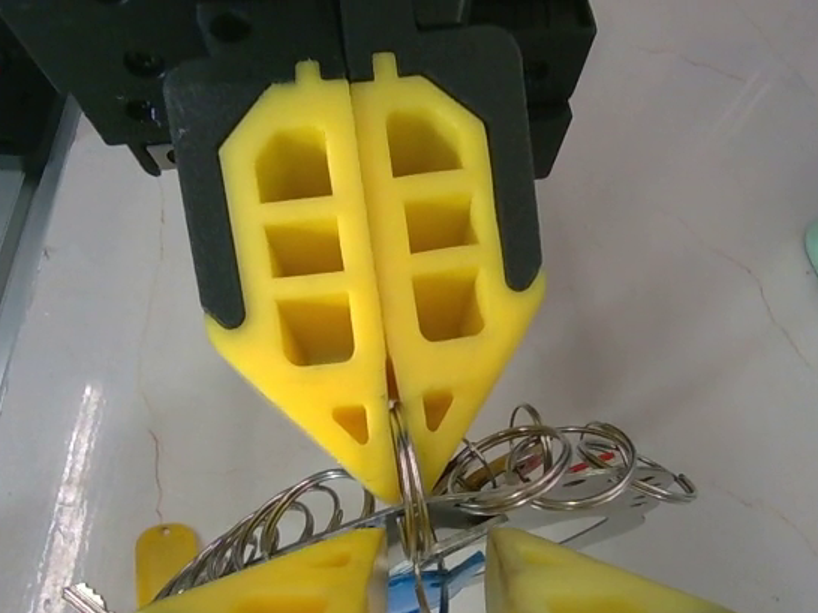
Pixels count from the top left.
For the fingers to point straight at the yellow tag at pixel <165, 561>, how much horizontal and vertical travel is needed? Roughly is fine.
11 cm to the left, 11 cm down.

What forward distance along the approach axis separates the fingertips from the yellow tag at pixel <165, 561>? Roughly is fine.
10 cm.

